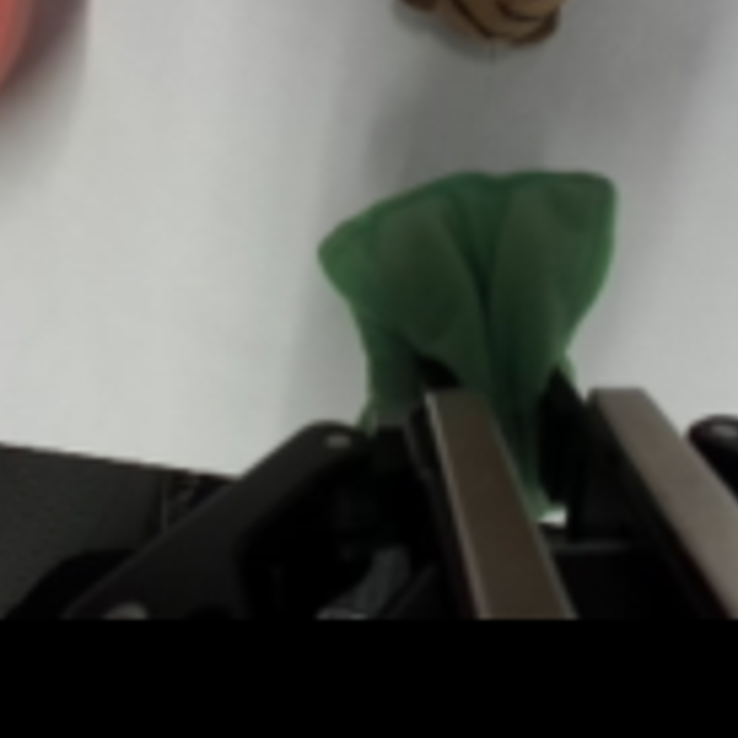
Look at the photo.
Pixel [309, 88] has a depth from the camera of 0.266 m.
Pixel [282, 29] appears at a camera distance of 0.255 m.
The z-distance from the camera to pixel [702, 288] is 0.312 m.
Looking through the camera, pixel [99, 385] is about 0.328 m away.
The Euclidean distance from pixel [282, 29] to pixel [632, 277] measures 0.196 m.
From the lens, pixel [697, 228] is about 0.299 m away.
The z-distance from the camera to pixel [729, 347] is 0.327 m.
